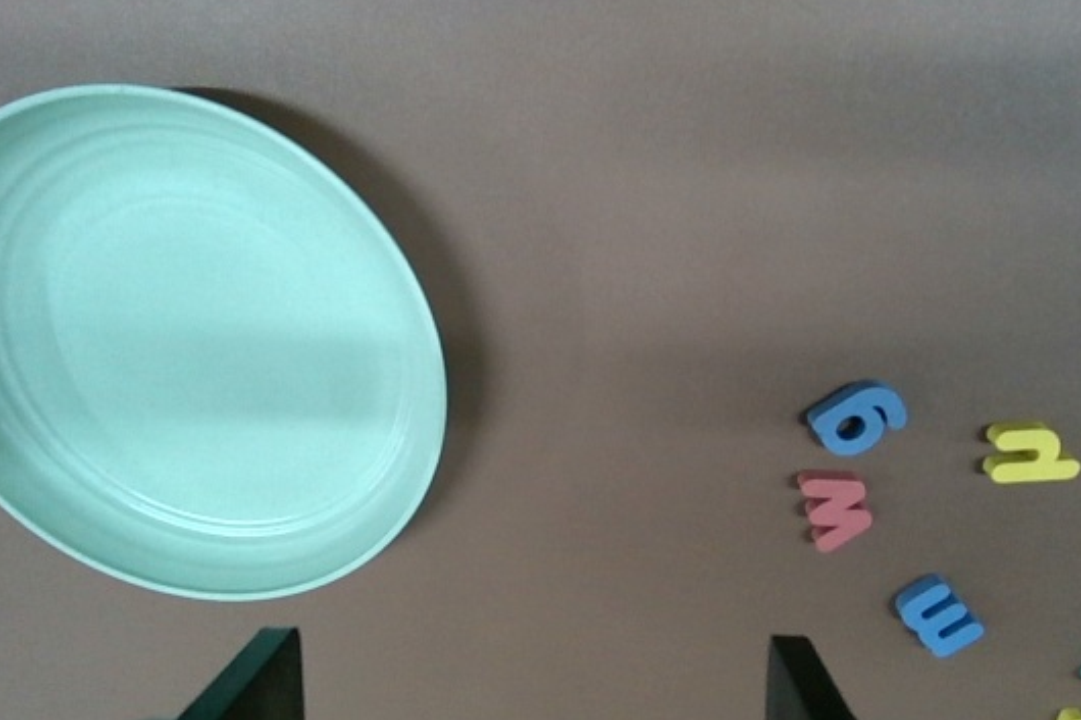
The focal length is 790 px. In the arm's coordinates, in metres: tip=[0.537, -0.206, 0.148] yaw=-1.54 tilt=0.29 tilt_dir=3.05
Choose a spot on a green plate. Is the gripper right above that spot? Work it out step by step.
Green plate: at (186, 364)
Spot straight below the gripper: (571, 387)
Offset right in the image ≈ -0.150 m
Offset up in the image ≈ 0.013 m
Image right, in the arm's axes = (cos(yaw), sin(yaw)) = (cos(-1.54), sin(-1.54)) = (0.031, -1.000)
Image up, in the arm's axes = (-sin(yaw), cos(yaw)) = (1.000, 0.031)
Move = offset right × image right + offset up × image up = -0.150 × (0.031, -1.000) + 0.013 × (1.000, 0.031) = (0.008, 0.150) m
Goal = tip + move = (0.537, -0.206) + (0.008, 0.150) = (0.545, -0.056) m
Distance to move = √(0.008² + 0.150²) = 0.150 m
Lined up (within 0.02 m)? 0.150 ≥ 0.02, so no
